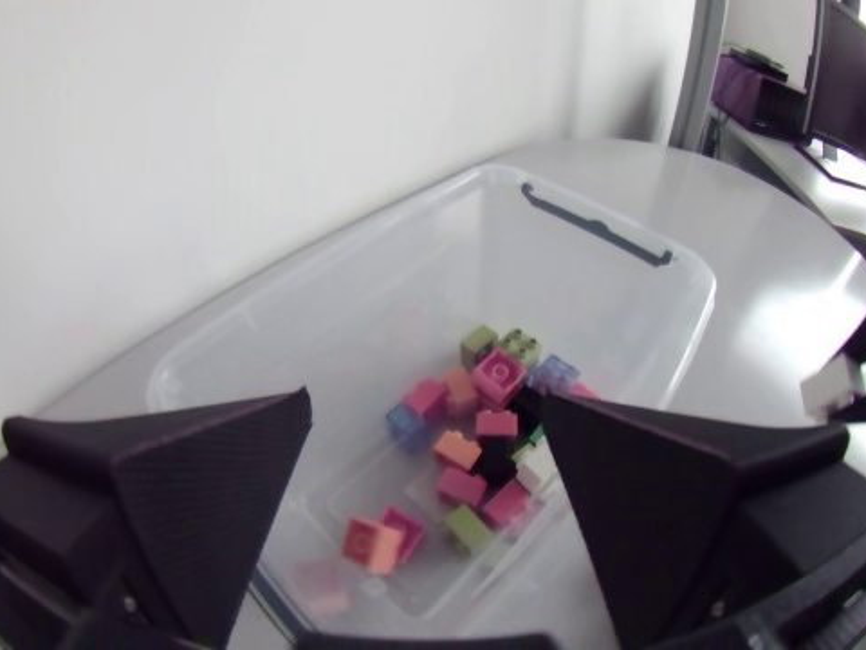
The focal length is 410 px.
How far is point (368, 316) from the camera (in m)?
0.26
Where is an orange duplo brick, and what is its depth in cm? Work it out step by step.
Pixel: (460, 387)
Edges: (454, 369), (466, 415)
Apparent size = √((466 − 454)² + (415 − 369)²) = 48 px
Physical size ≈ 3.9 cm
Depth = focal length × physical size ÷ apparent size = 410 × 3.9 ÷ 48 = 33.3 cm
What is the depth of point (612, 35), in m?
0.75
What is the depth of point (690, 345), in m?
0.17
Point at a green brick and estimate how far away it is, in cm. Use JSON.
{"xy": [464, 526], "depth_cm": 24.4}
